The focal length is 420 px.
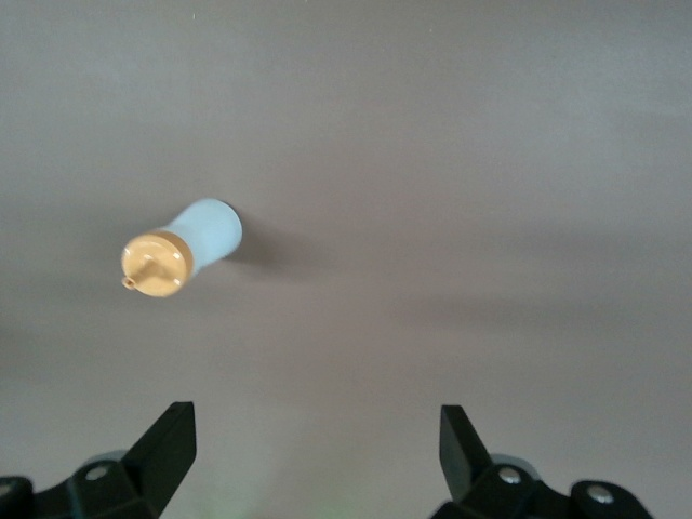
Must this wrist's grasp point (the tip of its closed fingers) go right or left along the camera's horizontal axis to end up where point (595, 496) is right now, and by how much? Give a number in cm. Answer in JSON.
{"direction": "right", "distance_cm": 6.7}

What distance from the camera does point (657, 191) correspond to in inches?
18.46

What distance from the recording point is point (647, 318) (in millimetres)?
512

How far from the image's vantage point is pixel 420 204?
0.48 meters

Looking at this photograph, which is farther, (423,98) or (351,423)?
(351,423)

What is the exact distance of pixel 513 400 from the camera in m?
0.55

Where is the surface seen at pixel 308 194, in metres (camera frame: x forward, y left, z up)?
(0.482, 0.046, 0.077)

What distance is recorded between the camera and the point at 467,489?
113 mm

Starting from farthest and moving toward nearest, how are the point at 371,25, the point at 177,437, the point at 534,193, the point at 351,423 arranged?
the point at 351,423, the point at 534,193, the point at 371,25, the point at 177,437

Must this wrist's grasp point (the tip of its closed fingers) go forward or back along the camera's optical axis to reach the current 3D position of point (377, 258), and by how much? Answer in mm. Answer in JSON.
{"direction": "forward", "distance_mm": 338}

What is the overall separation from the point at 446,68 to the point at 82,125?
0.41m

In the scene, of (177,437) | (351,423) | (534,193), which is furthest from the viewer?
(351,423)

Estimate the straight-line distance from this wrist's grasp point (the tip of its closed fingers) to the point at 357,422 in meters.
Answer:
0.44

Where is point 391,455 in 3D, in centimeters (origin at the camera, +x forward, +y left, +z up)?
(58.4, -6.0, -27.2)

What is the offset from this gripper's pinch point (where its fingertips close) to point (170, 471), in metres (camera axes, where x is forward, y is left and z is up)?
(-0.034, 0.045, -0.006)

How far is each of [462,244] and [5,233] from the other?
0.56 metres

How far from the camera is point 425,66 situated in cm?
43.9

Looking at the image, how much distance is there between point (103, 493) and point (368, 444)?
1.734 feet

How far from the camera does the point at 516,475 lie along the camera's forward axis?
103 millimetres

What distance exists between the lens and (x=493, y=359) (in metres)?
0.54

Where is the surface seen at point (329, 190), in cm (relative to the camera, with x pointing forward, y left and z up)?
(48.0, 2.2, 8.1)

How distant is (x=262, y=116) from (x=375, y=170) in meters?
0.14

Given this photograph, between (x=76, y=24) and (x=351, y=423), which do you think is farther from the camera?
(x=351, y=423)

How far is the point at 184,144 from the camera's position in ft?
1.54

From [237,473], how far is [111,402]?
0.20 meters

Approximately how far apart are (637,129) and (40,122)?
2.175 feet

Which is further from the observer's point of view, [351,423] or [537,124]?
[351,423]
